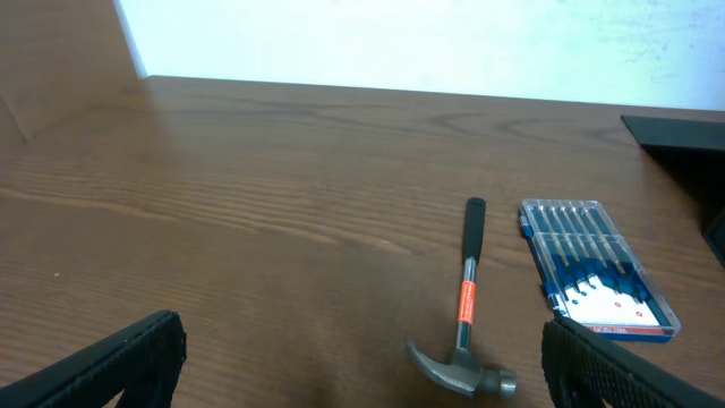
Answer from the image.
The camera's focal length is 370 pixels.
Tell me the sideways distance I'd have to cover to line up with the hammer. Report lengths in mm. Answer: That's 56 millimeters to the right.
Estimate the distance from the camera to the hammer. Report lengths in mm. Answer: Its depth is about 211 millimeters.
Vertical offset of the hammer w.r.t. gripper axis, tool frame. Report lengths in mm. Answer: 109 millimeters down.
